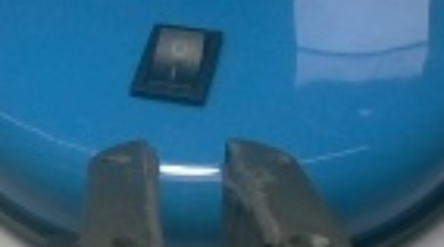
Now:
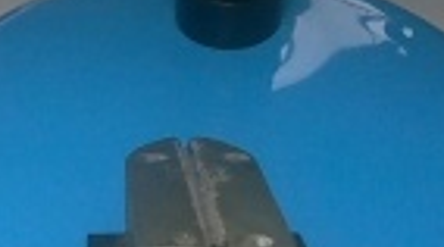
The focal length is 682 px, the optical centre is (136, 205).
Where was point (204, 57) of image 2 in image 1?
out of view
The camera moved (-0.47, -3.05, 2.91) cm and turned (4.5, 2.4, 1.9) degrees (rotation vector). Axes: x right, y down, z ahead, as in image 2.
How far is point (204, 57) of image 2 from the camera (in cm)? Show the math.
In image 1: out of view, so can't triangulate
Estimated depth ≈ 15.0 cm
